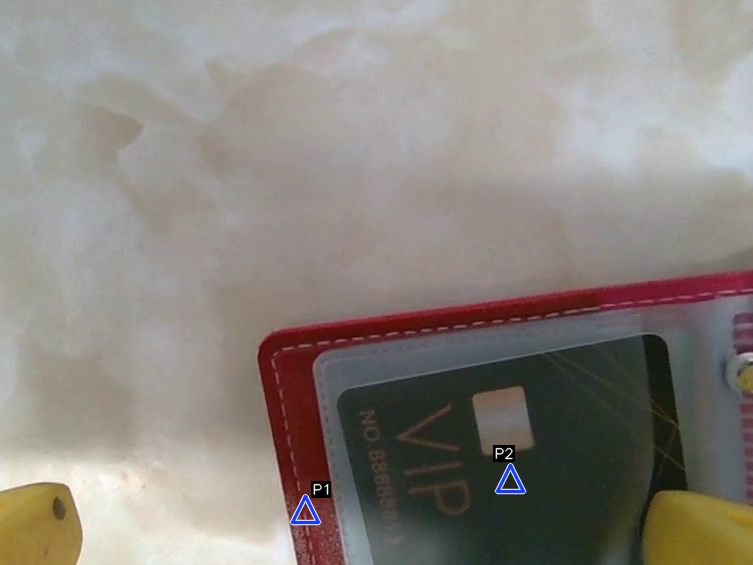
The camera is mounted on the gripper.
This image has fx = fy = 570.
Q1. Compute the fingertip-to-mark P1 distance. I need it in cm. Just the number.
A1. 1.5

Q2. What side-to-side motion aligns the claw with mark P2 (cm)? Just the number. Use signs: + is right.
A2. 2.5

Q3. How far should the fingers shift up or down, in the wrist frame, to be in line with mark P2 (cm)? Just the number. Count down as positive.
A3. -0.5

